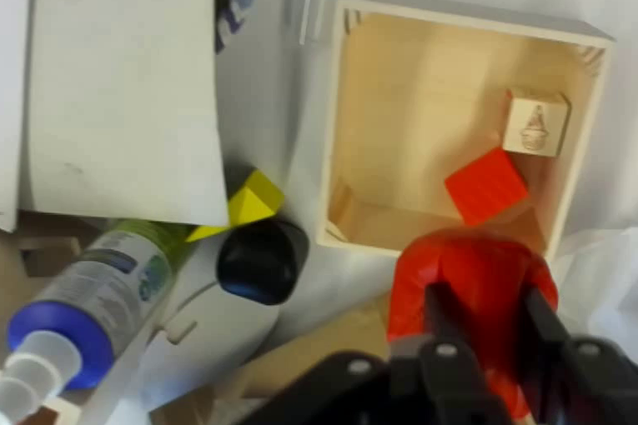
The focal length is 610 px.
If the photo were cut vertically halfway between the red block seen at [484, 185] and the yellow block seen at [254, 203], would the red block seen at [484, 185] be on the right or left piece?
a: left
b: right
b
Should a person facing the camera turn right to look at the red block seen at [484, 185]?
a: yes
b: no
b
